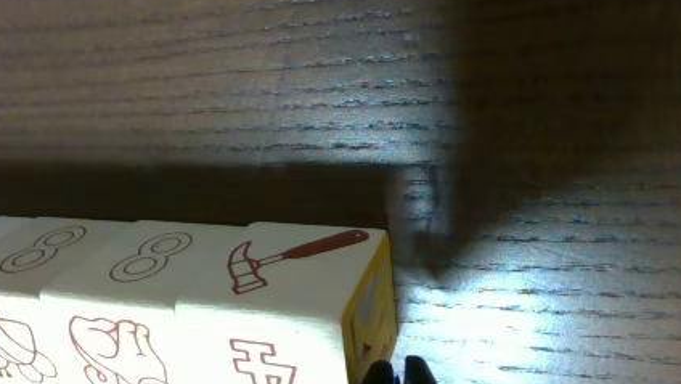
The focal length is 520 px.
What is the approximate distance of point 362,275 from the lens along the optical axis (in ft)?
0.294

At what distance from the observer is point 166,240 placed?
0.111m

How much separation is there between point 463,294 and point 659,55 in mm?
57

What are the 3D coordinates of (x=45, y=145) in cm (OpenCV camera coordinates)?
(-6.7, -1.0, 12.5)

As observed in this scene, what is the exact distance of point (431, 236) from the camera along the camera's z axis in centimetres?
10.3

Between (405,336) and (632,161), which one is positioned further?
(405,336)

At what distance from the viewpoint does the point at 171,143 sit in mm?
113

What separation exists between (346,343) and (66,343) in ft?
0.182

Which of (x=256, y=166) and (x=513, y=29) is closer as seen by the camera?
(x=513, y=29)

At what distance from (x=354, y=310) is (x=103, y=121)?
70 millimetres

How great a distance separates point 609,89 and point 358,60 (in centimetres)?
4.2

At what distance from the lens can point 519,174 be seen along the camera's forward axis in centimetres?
9.2

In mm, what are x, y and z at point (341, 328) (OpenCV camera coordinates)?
(0, 21, 80)

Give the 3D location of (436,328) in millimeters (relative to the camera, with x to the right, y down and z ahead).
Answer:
(21, 30, 112)

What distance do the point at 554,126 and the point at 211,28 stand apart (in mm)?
64

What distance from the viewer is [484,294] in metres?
0.104

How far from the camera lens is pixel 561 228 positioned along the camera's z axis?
0.305ft

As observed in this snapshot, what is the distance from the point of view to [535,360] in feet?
0.352

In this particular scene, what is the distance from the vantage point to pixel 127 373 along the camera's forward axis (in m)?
0.099

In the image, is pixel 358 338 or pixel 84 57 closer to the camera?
pixel 358 338

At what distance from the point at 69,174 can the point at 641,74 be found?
0.121m
